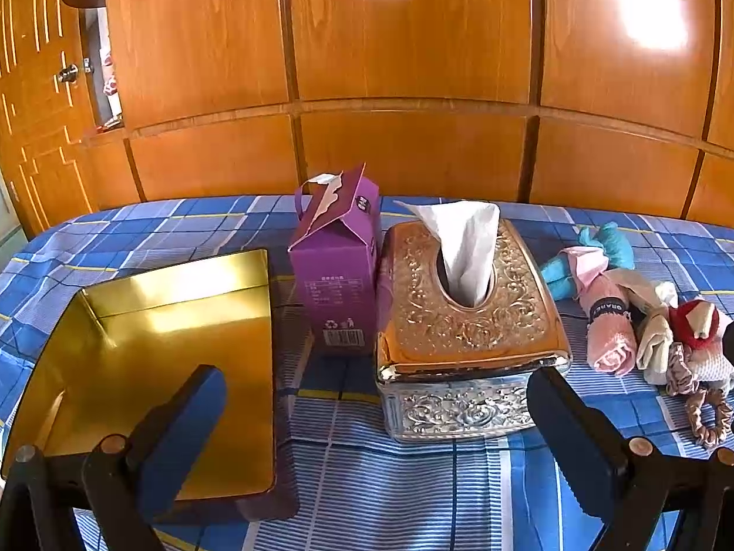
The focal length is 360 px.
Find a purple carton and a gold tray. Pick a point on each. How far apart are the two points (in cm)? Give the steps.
Purple carton: at (338, 261), depth ≈ 26.2 cm
Gold tray: at (156, 356), depth ≈ 32.5 cm
Difference across the image ≈ 23.1 cm
Depth difference = 32.5 - 26.2 = 6.3 cm
Distance = √(difference across the image² + depth difference²) = √(23.1² + 6.3²) = 23.9 cm
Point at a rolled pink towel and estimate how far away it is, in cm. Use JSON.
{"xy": [608, 330], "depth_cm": 28.1}
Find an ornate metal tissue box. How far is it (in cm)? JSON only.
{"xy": [467, 327], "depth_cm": 20.5}
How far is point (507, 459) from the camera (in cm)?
22.3
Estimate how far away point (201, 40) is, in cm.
47.6
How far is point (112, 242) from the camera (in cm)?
53.0
